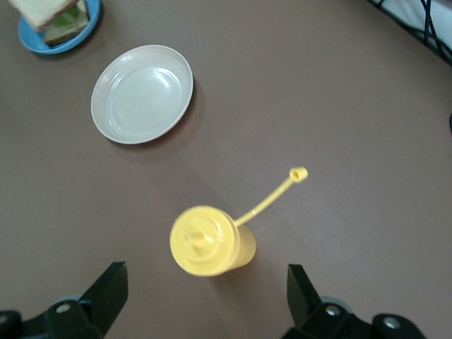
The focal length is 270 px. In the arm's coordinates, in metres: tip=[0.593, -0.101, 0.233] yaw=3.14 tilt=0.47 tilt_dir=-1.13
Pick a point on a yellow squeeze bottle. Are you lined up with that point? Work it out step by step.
Yellow squeeze bottle: at (208, 242)
Going straight down, the gripper lands at: (233, 265)
Gap right in the picture ≈ -0.019 m
Gap up in the picture ≈ 0.019 m
Picture right, in the arm's axes = (cos(yaw), sin(yaw)) = (cos(3.14), sin(3.14)) = (-1.000, 0.002)
Picture up, in the arm's axes = (-sin(yaw), cos(yaw)) = (-0.002, -1.000)
Move = gap right * picture right + gap up * picture up = -0.019 * (-1.000, 0.002) + 0.019 * (-0.002, -1.000) = (0.019, -0.019) m
Goal = tip + move = (0.593, -0.101) + (0.019, -0.019) = (0.612, -0.120) m
Distance to move = sqrt(0.019^2 + (-0.019)^2) = 0.027 m
Lined up (within 0.02 m)? 0.027 >= 0.02, so no
